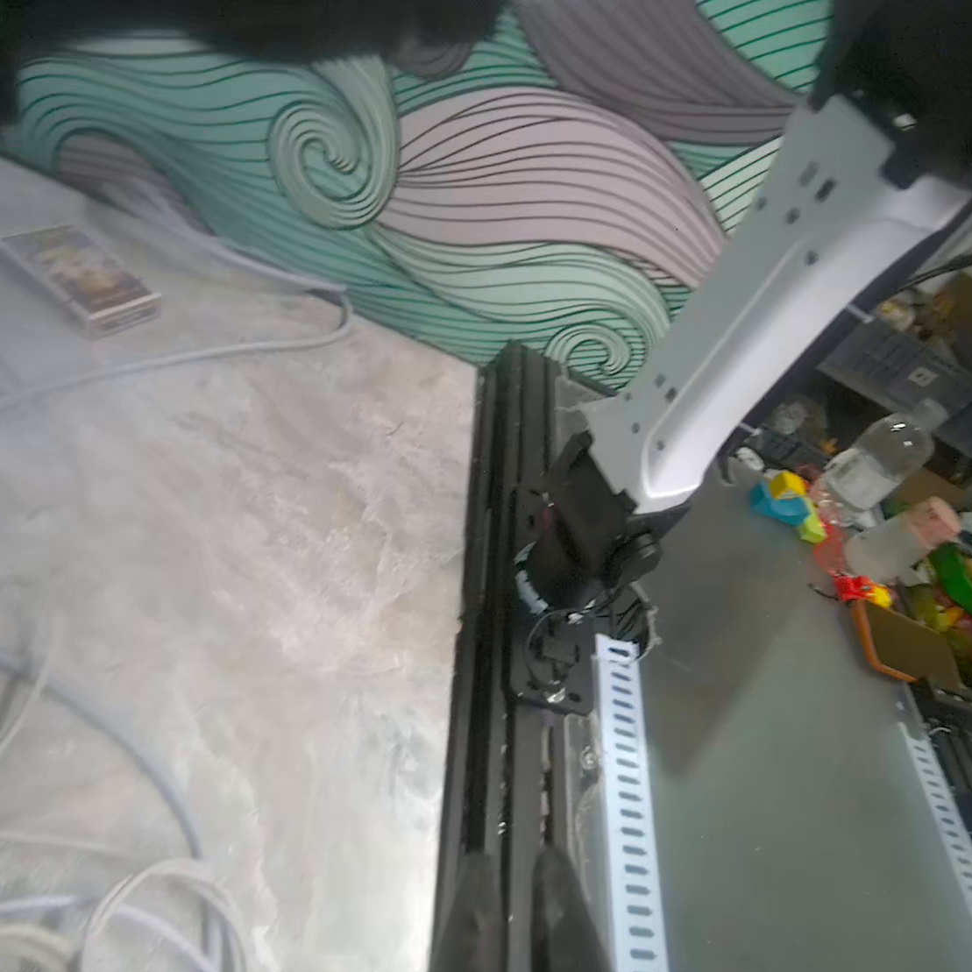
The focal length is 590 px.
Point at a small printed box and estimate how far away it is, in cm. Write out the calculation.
Location: (61, 257)
Opposite edges: (36, 230), (133, 323)
Apparent span = √((133 - 36)² + (323 - 230)²) = 134 px
Actual span ≈ 9.6 cm
Distance = focal length × actual span / apparent span = 590 × 9.6 / 134 = 42.3 cm
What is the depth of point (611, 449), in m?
0.360
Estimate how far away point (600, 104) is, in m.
0.519
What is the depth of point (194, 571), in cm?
36.7
